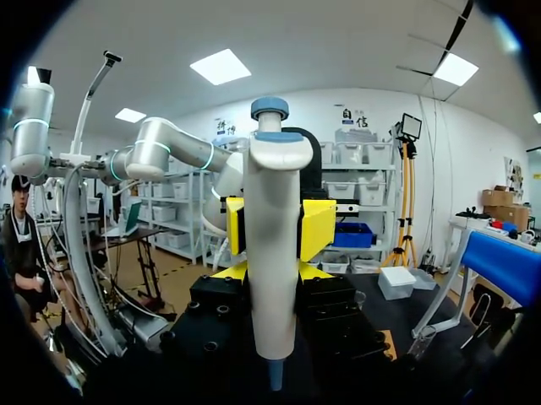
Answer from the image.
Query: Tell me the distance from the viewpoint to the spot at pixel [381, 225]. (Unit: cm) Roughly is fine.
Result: Around 201 cm.
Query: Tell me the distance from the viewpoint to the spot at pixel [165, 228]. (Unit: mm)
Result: Depth: 2812 mm.
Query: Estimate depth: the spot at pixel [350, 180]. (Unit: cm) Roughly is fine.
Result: Its depth is about 202 cm.
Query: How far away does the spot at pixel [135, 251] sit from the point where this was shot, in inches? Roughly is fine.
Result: It's 93 in away.
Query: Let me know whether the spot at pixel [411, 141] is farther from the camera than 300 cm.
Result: No
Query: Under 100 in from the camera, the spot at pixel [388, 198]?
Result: Yes
